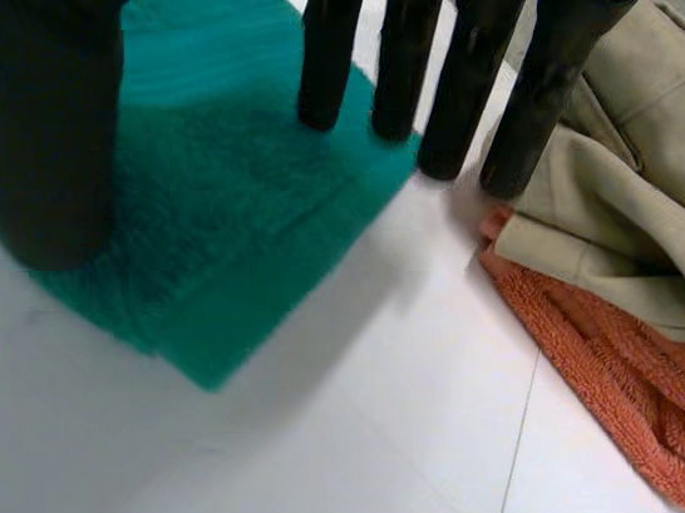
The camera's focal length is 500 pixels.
The orange towel at (631, 383) sits 23 centimetres from the camera.
The nearer to the camera, of the point at (103, 300) and the point at (433, 417), is the point at (103, 300).
The estimated depth of the point at (612, 187) from the camera is 19 centimetres.
